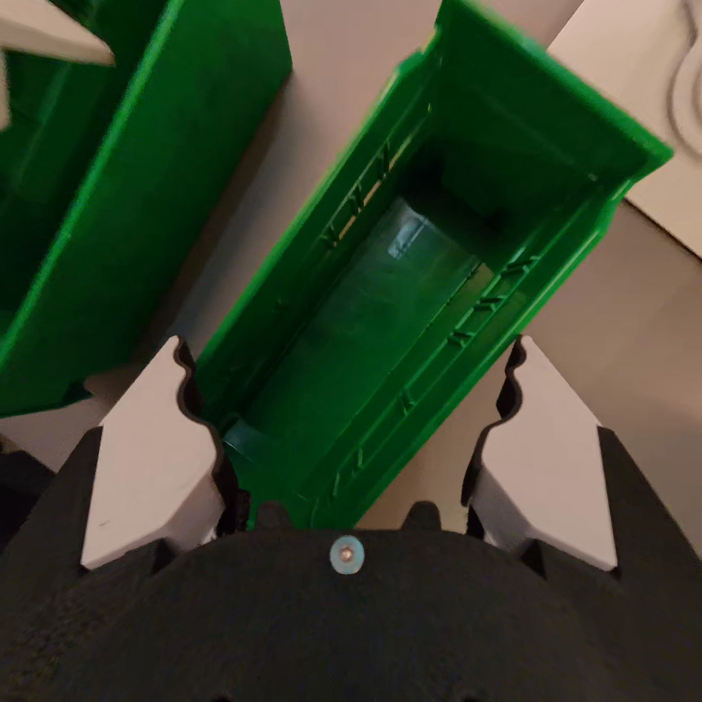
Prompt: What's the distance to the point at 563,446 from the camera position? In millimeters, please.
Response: 73 millimeters

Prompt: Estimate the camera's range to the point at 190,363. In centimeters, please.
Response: 11.5 centimeters

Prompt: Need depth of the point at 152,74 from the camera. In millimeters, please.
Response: 122 millimeters

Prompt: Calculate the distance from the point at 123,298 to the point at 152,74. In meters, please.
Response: 0.125 meters

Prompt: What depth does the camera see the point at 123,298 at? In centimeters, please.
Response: 19.1 centimeters

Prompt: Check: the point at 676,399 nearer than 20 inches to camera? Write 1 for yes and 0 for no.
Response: 1

